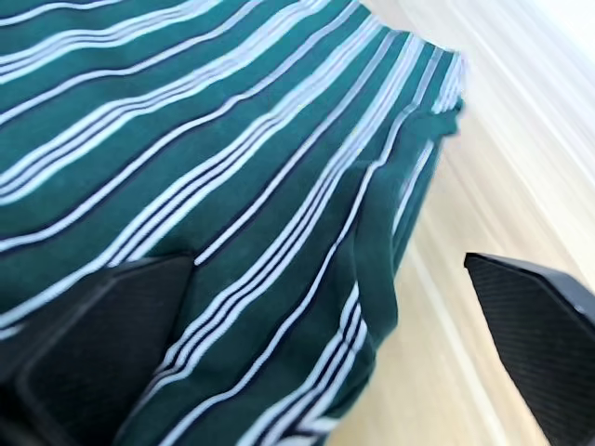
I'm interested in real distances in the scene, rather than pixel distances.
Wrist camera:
- I want to know how far the point at (x=233, y=169) is from the point at (x=421, y=254).
- ~92 mm.
- I want to know how far the point at (x=26, y=84) is from the point at (x=162, y=42).
- ~60 mm.
- I want to know how far the point at (x=246, y=296) is from the point at (x=17, y=121).
- ~105 mm.
- How do the point at (x=8, y=259) and the point at (x=421, y=254) compare, which is closer to the camera?
- The point at (x=8, y=259).
- What depth does the camera see the point at (x=233, y=169) at?
- ~115 mm.
